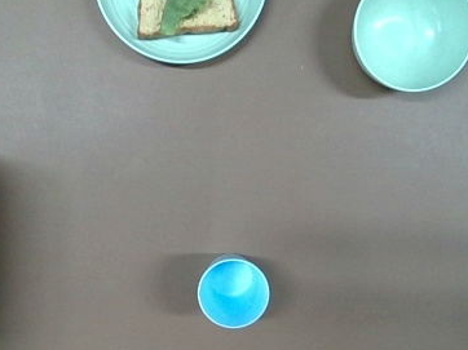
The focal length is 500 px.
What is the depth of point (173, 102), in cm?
60.3
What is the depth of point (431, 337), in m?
0.635
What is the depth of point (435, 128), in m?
0.608
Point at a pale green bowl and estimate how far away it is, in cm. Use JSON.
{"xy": [414, 26], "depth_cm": 58.0}
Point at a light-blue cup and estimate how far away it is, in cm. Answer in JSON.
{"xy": [233, 289], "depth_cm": 61.1}
